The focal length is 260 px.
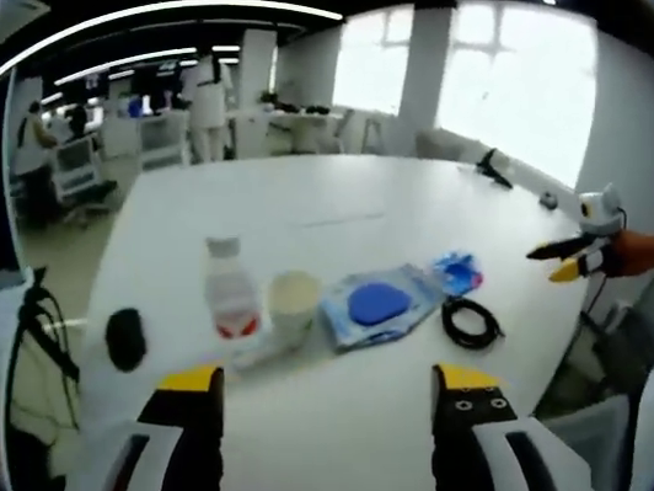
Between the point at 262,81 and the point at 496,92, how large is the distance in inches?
184.36

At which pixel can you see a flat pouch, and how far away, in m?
(379, 305), 0.392 m

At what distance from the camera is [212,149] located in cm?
257.6

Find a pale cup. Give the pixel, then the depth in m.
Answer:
(293, 307), 0.286 m

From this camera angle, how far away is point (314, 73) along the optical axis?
459.4 cm

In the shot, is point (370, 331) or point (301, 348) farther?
point (370, 331)

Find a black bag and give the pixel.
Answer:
[36, 487]

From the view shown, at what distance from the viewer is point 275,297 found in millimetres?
293

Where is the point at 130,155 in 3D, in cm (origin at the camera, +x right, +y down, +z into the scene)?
(-361.4, -169.8, 360.4)

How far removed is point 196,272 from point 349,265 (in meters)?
0.28

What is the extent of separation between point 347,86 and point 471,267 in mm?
4510

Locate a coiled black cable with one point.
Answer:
[470, 323]

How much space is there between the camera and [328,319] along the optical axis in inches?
14.61

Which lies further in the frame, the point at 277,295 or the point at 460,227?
the point at 460,227

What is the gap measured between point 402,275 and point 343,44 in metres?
5.00

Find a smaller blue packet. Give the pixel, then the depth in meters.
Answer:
(457, 271), 0.498 meters

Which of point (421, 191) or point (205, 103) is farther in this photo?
point (205, 103)

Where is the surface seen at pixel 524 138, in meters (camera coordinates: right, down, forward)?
(1.916, -1.066, 1.843)

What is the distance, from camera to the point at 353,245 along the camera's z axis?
54.9 centimetres

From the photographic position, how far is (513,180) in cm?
150.3

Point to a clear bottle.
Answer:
(229, 305)

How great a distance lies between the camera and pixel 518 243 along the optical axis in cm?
69.1

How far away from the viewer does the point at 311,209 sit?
0.67 meters
